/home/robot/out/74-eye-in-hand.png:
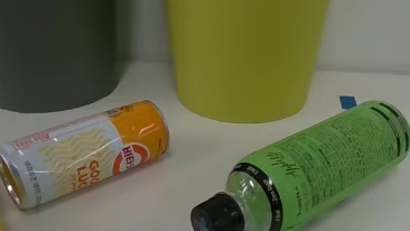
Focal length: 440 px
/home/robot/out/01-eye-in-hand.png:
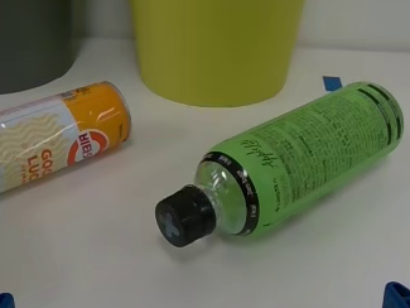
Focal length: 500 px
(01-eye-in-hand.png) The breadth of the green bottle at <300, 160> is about 6.0 cm.
